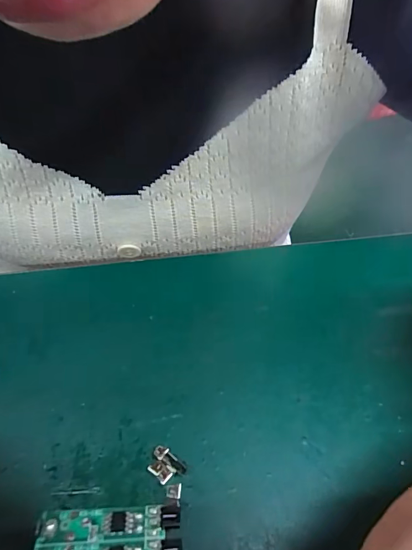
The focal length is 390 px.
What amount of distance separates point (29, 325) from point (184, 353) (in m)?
0.08

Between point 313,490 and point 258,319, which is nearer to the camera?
point 313,490

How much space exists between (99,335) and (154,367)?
0.03m

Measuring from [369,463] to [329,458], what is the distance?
16mm

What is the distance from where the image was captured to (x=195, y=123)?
20.8 centimetres

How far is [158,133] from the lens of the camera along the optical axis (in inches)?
8.21

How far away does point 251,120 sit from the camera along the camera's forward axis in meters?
0.21

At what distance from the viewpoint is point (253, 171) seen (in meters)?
0.23

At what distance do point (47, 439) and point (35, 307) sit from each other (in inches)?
2.74

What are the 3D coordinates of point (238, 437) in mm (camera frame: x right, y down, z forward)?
(14, 68, 162)

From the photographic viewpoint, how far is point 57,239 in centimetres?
24.3

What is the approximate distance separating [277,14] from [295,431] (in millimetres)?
187

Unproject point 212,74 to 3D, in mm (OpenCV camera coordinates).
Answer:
(3, -101, 194)

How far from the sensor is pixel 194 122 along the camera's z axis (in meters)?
0.21

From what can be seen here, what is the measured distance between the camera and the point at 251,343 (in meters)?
0.19

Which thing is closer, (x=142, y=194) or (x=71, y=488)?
(x=71, y=488)

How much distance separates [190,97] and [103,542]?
0.19m

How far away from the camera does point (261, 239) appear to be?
264mm

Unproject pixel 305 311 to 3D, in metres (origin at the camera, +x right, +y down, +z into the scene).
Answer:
(0.052, 0.019, 0.200)

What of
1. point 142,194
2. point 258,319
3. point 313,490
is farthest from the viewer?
point 142,194

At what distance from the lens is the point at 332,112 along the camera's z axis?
223mm

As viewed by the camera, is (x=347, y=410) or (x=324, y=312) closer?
(x=347, y=410)

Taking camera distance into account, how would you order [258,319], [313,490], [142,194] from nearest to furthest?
[313,490], [258,319], [142,194]
